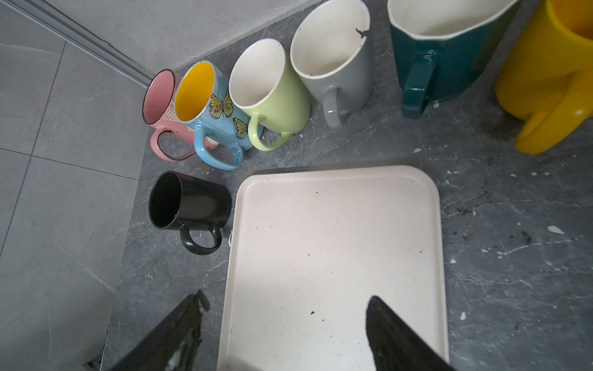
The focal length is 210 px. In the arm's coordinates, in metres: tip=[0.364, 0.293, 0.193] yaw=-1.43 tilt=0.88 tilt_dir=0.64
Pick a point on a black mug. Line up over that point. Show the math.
Black mug: pixel (190, 202)
Spot straight below the gripper: (357, 270)
Offset right in the picture ≈ -0.200 m
Offset up in the picture ≈ 0.082 m
Picture right, in the arm's axes = (cos(yaw), sin(yaw)) = (cos(-1.43), sin(-1.43)) = (0.140, -0.990)
Picture up, in the arm's axes = (-sin(yaw), cos(yaw)) = (0.990, 0.140)
Move = offset right × picture right + offset up × picture up = -0.200 × (0.140, -0.990) + 0.082 × (0.990, 0.140) = (0.053, 0.209) m
Target = tip + move = (0.364, 0.293) + (0.053, 0.209) = (0.417, 0.502) m
Length of the move = √(0.053² + 0.209²) = 0.216 m
Lined up before the move (within 0.02 m)? 0.216 ≥ 0.02, so no
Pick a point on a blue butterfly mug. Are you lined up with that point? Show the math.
Blue butterfly mug: pixel (207, 111)
Spot straight below the gripper: (357, 270)
Offset right in the picture ≈ -0.144 m
Offset up in the picture ≈ 0.181 m
Picture right, in the arm's axes = (cos(yaw), sin(yaw)) = (cos(-1.43), sin(-1.43)) = (0.140, -0.990)
Picture up, in the arm's axes = (-sin(yaw), cos(yaw)) = (0.990, 0.140)
Move = offset right × picture right + offset up × picture up = -0.144 × (0.140, -0.990) + 0.181 × (0.990, 0.140) = (0.159, 0.168) m
Target = tip + move = (0.364, 0.293) + (0.159, 0.168) = (0.523, 0.461) m
Length of the move = √(0.159² + 0.168²) = 0.231 m
Lined up (within 0.02 m)? 0.231 ≥ 0.02, so no
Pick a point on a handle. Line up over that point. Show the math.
Handle: pixel (192, 246)
Spot straight below the gripper: (357, 270)
Offset right in the picture ≈ -0.203 m
Offset up in the picture ≈ 0.027 m
Picture right, in the arm's axes = (cos(yaw), sin(yaw)) = (cos(-1.43), sin(-1.43)) = (0.140, -0.990)
Picture up, in the arm's axes = (-sin(yaw), cos(yaw)) = (0.990, 0.140)
Move = offset right × picture right + offset up × picture up = -0.203 × (0.140, -0.990) + 0.027 × (0.990, 0.140) = (-0.002, 0.205) m
Target = tip + move = (0.364, 0.293) + (-0.002, 0.205) = (0.362, 0.498) m
Length of the move = √((-0.002)² + 0.205²) = 0.205 m
Lined up before the move (within 0.02 m)? 0.205 ≥ 0.02, so no
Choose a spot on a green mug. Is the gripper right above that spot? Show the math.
Green mug: pixel (260, 71)
Spot straight below the gripper: (357, 270)
Offset right in the picture ≈ -0.083 m
Offset up in the picture ≈ 0.233 m
Picture right, in the arm's axes = (cos(yaw), sin(yaw)) = (cos(-1.43), sin(-1.43)) = (0.140, -0.990)
Picture up, in the arm's axes = (-sin(yaw), cos(yaw)) = (0.990, 0.140)
Move = offset right × picture right + offset up × picture up = -0.083 × (0.140, -0.990) + 0.233 × (0.990, 0.140) = (0.219, 0.115) m
Target = tip + move = (0.364, 0.293) + (0.219, 0.115) = (0.583, 0.408) m
Length of the move = √(0.219² + 0.115²) = 0.247 m
Lined up (within 0.02 m)? 0.247 ≥ 0.02, so no
